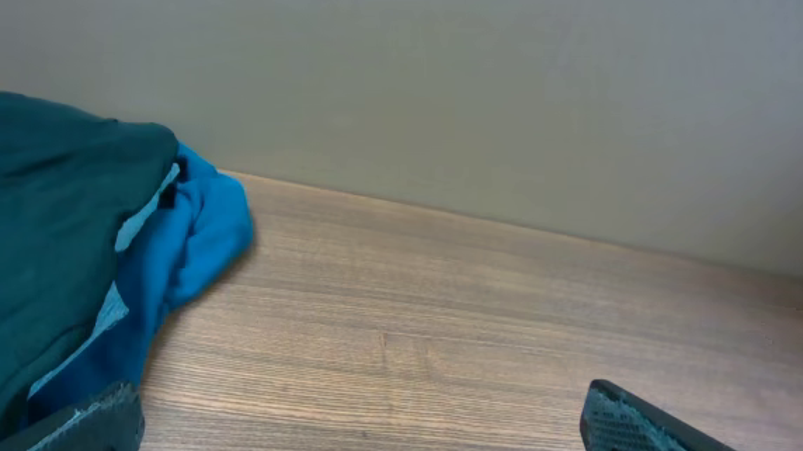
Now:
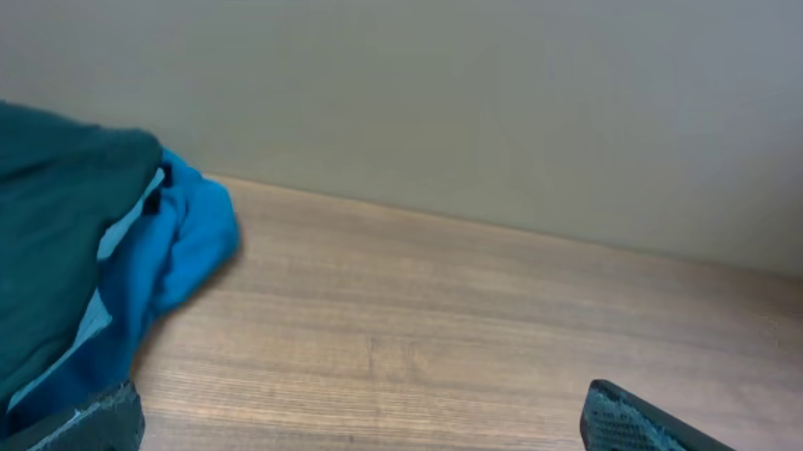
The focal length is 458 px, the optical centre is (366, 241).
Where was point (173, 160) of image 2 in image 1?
[188, 155]
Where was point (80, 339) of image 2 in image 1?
[97, 330]
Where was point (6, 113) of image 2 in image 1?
[26, 106]
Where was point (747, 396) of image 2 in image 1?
[767, 401]
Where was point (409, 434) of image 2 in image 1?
[421, 432]
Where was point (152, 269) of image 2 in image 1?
[168, 262]
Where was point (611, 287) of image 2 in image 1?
[627, 287]
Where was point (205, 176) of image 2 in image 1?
[220, 171]
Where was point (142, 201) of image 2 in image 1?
[158, 195]
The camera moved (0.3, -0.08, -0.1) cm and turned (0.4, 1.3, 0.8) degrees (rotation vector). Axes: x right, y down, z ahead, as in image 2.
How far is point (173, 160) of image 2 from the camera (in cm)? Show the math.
Same point in image 1: (188, 155)
Lens distortion: small
With the camera's turn undone = (188, 155) rotated by (-0.4, -1.3, -0.8) degrees = (175, 160)
Parallax in x = 175 - 173 = 2 px, too small to triangulate
Depth ~ 55.4 cm
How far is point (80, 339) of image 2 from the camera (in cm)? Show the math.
Same point in image 1: (97, 330)
Lens distortion: small
With the camera's turn undone = (97, 330) rotated by (-0.4, -1.3, -0.8) degrees = (84, 338)
Parallax in x = 84 - 80 = 4 px, too small to triangulate
Depth ~ 27.5 cm
